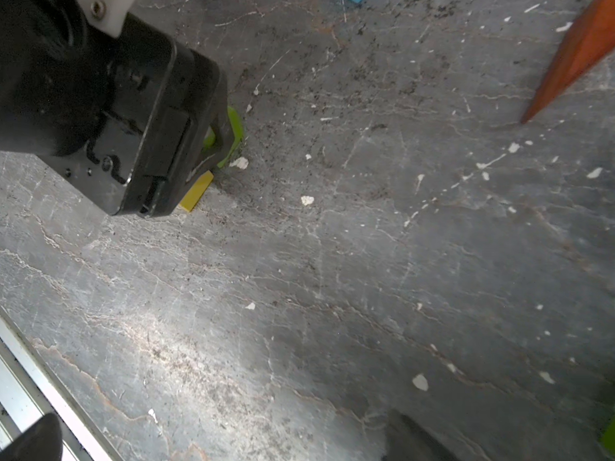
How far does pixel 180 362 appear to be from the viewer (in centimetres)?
19.5

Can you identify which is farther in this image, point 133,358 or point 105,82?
point 133,358

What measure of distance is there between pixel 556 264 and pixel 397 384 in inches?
3.86

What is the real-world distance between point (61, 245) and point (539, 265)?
303 millimetres

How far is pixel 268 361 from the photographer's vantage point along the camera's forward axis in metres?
0.194

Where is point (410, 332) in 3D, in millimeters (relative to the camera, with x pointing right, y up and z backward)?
(53, -53, -196)

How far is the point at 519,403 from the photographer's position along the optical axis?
0.188 m

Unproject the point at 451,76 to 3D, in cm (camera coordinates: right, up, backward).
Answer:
(8.3, 8.6, -22.7)

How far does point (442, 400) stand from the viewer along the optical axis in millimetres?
189

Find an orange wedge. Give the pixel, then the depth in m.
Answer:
(598,36), 0.194 m

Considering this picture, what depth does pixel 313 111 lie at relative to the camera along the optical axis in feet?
0.742

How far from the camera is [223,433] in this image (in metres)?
0.186

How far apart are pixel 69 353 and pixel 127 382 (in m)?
0.050

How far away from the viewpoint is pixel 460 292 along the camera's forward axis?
0.656 ft

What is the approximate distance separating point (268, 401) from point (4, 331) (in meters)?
0.207

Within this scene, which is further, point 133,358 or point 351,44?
point 351,44

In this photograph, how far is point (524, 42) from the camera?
0.229m

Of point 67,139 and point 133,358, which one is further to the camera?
point 133,358
